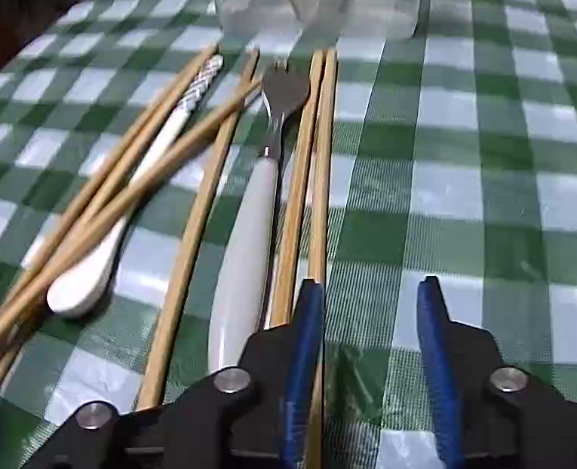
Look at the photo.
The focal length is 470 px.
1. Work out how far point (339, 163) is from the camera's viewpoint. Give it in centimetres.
20.9
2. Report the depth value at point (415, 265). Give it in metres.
0.170
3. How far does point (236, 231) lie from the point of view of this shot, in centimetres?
18.0
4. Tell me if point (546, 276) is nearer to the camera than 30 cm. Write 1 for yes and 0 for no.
1
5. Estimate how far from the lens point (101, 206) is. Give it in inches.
8.2
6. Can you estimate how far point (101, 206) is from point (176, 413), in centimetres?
15.6
